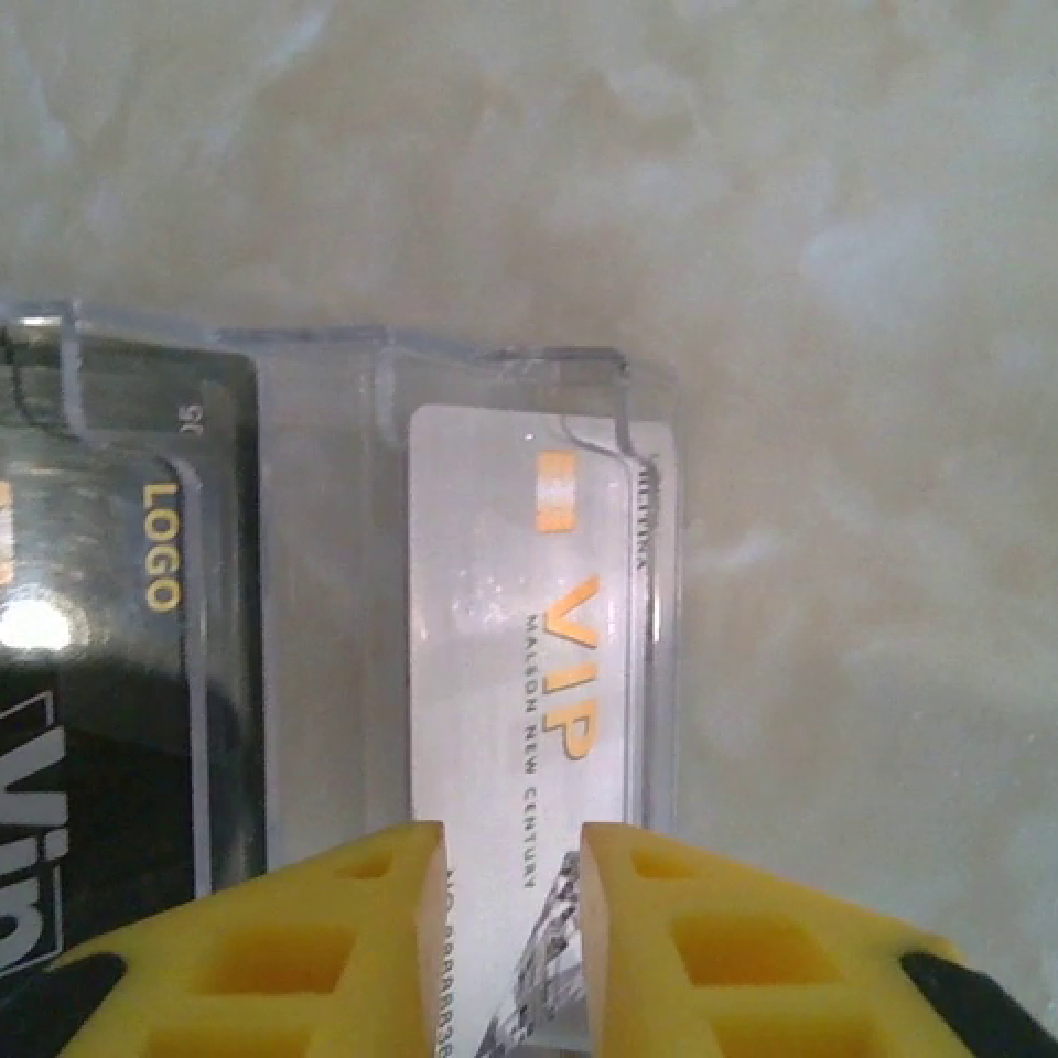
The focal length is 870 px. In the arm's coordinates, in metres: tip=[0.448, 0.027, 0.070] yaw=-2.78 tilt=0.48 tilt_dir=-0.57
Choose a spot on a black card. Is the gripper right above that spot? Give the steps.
Black card: pixel (5, 664)
Going straight down, the gripper lands at: (578, 770)
Error right in the image: about -0.050 m
Error up in the image: about 0.023 m
Image right, in the arm's axes = (cos(yaw), sin(yaw)) = (cos(-2.78), sin(-2.78)) = (-0.935, -0.354)
Image up, in the arm's axes = (-sin(yaw), cos(yaw)) = (0.354, -0.935)
Move = error right * image right + error up * image up = -0.050 * (-0.935, -0.354) + 0.023 * (0.354, -0.935) = (0.055, -0.004) m
Goal = tip + move = (0.448, 0.027) + (0.055, -0.004) = (0.503, 0.023) m
Distance to move = sqrt(0.055^2 + (-0.004)^2) = 0.055 m
Lined up (within 0.02 m)? 0.055 >= 0.02, so no
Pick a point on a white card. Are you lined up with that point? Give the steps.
White card: pixel (521, 640)
Going straight down, the gripper lands at: (578, 770)
Error right in the image: about -0.006 m
Error up in the image: about 0.020 m
Image right, in the arm's axes = (cos(yaw), sin(yaw)) = (cos(-2.78), sin(-2.78)) = (-0.935, -0.354)
Image up, in the arm's axes = (-sin(yaw), cos(yaw)) = (0.354, -0.935)
Move = error right * image right + error up * image up = -0.006 * (-0.935, -0.354) + 0.020 * (0.354, -0.935) = (0.013, -0.017) m
Goal = tip + move = (0.448, 0.027) + (0.013, -0.017) = (0.461, 0.010) m
Distance to move = sqrt(0.013^2 + (-0.017)^2) = 0.021 m
Lined up (within 0.02 m)? 0.021 >= 0.02, so no
